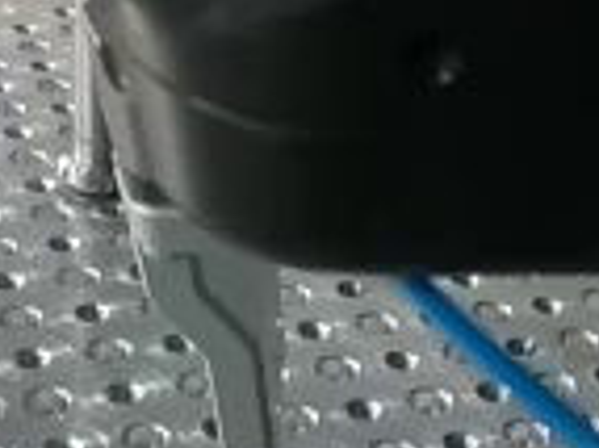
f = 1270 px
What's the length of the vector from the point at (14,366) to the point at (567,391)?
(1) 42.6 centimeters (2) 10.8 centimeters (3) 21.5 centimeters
(2) 10.8 centimeters
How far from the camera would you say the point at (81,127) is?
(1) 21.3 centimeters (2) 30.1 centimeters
(2) 30.1 centimeters
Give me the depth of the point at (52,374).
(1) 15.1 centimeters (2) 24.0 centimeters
(2) 24.0 centimeters
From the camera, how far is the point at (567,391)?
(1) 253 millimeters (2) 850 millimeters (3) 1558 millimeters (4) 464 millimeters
(1) 253 millimeters
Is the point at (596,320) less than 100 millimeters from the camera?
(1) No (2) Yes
(1) No
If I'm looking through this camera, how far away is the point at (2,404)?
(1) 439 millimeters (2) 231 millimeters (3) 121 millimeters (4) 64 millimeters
(2) 231 millimeters
